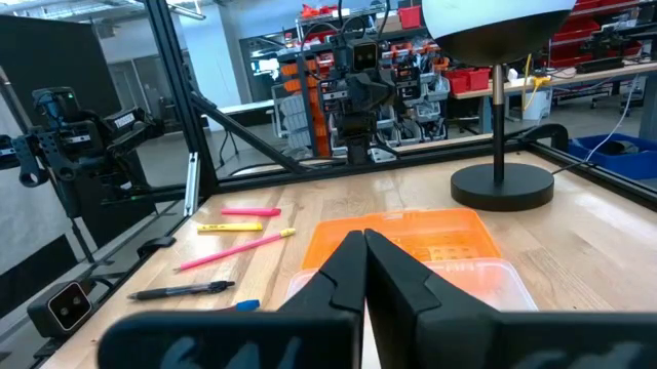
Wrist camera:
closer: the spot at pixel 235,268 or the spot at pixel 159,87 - The spot at pixel 235,268.
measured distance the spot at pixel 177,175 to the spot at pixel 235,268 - 3.22 m.
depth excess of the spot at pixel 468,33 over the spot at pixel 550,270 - 0.08 m.
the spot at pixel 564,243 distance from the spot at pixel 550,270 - 0.06 m.
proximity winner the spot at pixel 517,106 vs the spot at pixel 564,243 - The spot at pixel 564,243.
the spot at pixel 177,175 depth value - 3.35 m.
